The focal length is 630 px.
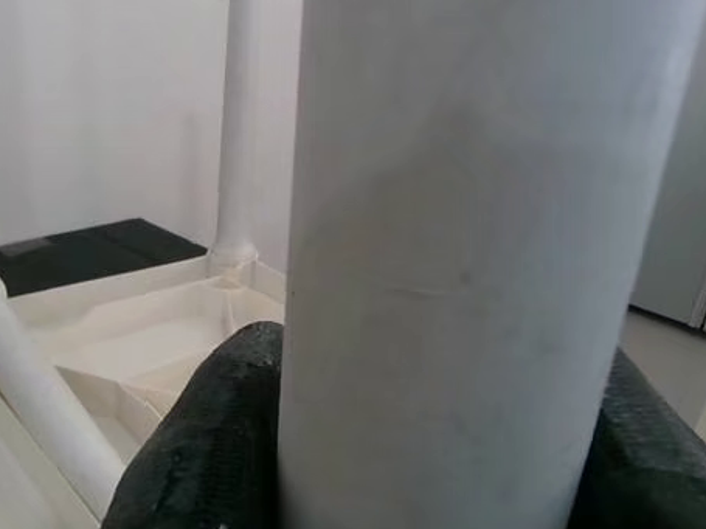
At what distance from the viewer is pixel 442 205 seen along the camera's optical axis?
5.9cm

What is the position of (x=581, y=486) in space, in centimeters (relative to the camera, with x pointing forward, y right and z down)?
(6.2, 2.2, 2.2)

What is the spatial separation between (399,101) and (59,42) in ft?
2.33

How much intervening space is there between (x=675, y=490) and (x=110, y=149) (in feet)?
2.56

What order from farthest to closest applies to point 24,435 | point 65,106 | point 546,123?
point 65,106 → point 24,435 → point 546,123

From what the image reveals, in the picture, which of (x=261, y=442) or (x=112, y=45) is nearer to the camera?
(x=261, y=442)

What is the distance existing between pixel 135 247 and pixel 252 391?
73.3 centimetres

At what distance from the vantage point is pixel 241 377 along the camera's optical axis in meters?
0.07

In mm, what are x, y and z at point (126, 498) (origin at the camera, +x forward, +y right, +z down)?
(61, -22, 23)

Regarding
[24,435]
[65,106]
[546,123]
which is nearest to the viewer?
[546,123]

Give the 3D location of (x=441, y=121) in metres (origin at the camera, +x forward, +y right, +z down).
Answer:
(0.060, 0.008, -0.013)

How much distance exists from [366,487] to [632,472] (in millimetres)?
25

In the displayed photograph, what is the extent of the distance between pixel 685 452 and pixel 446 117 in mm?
39

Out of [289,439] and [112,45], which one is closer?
[289,439]

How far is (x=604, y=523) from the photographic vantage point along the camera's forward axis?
58 millimetres

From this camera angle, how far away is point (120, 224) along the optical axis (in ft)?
2.62

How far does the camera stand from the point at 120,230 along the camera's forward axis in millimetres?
788

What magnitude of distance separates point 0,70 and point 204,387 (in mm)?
676

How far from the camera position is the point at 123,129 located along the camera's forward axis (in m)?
0.76

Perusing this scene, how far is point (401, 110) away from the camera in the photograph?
60 millimetres

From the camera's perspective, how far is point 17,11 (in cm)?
61.7

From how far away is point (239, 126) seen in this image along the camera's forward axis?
624 mm
